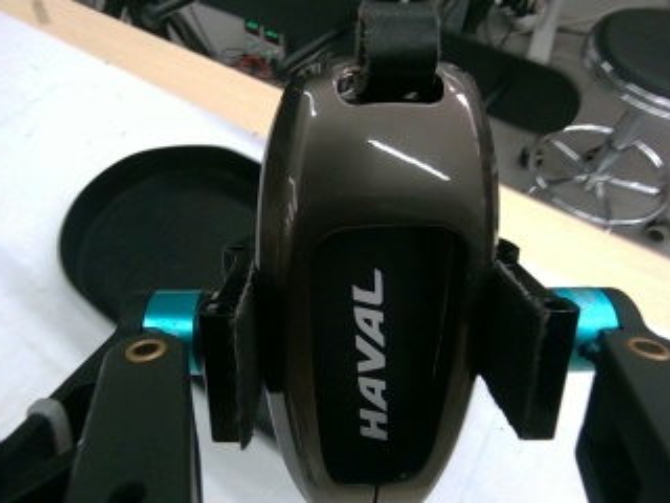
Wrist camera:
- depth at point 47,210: 14 in
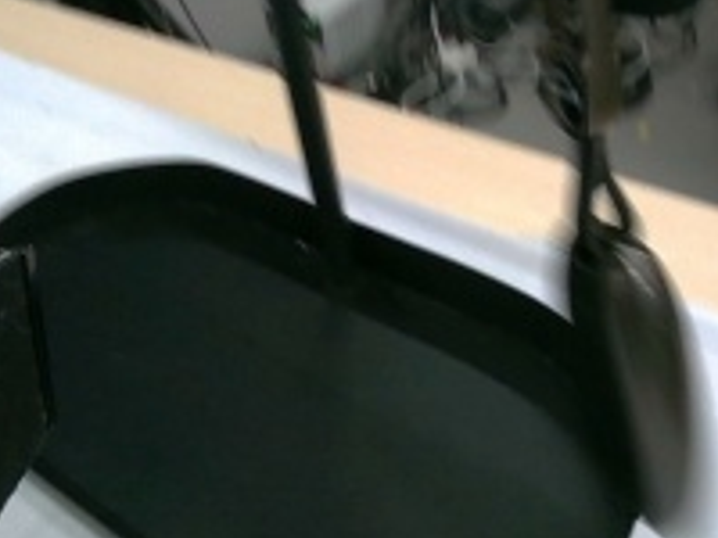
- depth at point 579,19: 6 in
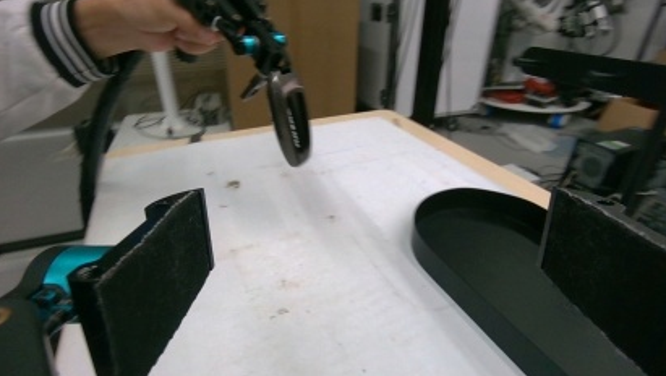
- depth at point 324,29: 80 in
